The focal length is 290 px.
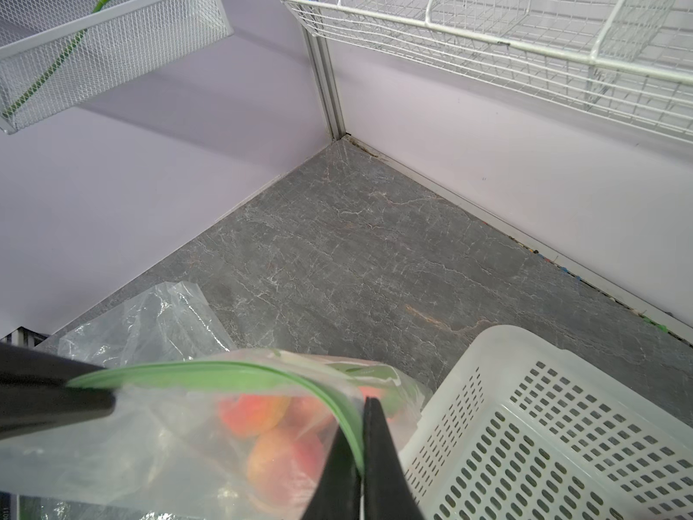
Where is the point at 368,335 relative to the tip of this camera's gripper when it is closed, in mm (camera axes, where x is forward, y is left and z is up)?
(313, -28, -49)

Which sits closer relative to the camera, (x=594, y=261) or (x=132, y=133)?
(x=594, y=261)

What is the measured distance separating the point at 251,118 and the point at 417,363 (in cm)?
54.1

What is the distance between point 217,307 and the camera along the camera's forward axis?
492 mm

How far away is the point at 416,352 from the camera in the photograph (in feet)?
1.255

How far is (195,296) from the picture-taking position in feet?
1.677

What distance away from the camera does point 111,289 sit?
0.591 m

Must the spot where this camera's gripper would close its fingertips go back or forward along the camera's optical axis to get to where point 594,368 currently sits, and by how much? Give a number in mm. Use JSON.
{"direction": "forward", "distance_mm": 142}

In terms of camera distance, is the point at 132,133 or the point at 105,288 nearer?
the point at 132,133

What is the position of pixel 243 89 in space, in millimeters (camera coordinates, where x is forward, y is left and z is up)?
(569, 199, 311)

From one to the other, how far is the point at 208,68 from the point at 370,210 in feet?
1.219

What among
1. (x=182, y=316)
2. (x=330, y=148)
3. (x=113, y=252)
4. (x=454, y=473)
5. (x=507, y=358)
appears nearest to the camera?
(x=507, y=358)

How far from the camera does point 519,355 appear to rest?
27.2 centimetres

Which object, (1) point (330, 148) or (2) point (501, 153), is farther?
(1) point (330, 148)

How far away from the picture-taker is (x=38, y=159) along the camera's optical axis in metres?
0.447

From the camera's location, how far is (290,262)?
51.2cm

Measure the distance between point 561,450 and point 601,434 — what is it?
0.055m

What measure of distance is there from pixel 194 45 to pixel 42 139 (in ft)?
0.926

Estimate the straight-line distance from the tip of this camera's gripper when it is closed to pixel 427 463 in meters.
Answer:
0.224

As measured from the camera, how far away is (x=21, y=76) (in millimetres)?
295

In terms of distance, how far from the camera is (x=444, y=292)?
16.57 inches

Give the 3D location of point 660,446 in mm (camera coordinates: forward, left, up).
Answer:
(213, -238, -132)

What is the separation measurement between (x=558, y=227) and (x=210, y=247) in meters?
0.591

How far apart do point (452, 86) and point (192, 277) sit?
1.720ft

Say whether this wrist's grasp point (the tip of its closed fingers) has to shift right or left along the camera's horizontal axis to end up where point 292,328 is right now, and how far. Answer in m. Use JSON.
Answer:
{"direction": "left", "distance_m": 0.085}

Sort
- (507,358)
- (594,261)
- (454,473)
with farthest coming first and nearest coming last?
(594,261) → (454,473) → (507,358)

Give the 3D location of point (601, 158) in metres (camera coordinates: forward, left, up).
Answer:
(0.314, -0.288, 0.107)
